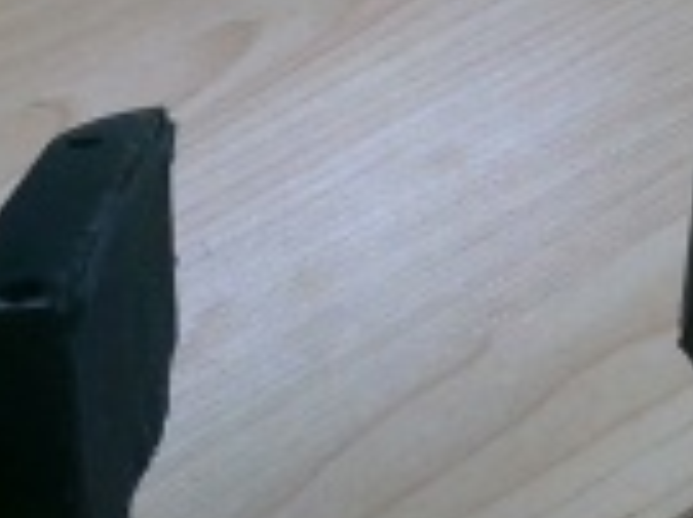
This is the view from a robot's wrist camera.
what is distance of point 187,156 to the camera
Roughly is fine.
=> 24 cm
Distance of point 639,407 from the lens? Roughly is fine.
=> 23 cm
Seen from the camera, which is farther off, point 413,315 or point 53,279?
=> point 413,315
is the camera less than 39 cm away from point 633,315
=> yes
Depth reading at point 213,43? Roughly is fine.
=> 26 cm
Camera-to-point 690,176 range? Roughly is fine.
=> 26 cm
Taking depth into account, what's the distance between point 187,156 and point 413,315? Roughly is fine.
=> 6 cm
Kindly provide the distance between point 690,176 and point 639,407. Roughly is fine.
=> 6 cm
